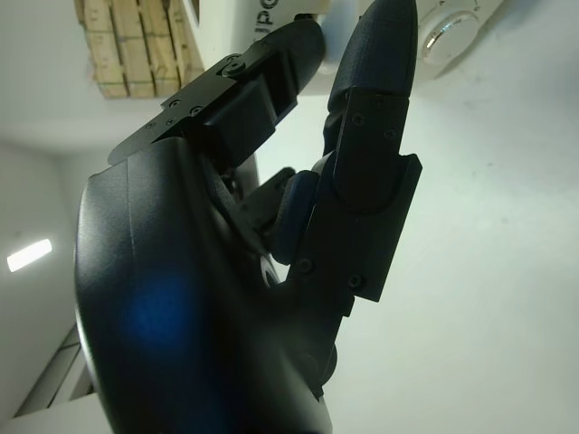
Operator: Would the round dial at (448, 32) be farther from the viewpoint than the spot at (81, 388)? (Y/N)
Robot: N
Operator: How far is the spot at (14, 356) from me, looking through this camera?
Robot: 2.45m
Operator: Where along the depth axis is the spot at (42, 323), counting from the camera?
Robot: 2.78m
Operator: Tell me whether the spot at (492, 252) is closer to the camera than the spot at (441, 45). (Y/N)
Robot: N
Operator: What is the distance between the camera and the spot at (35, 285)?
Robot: 2.75m
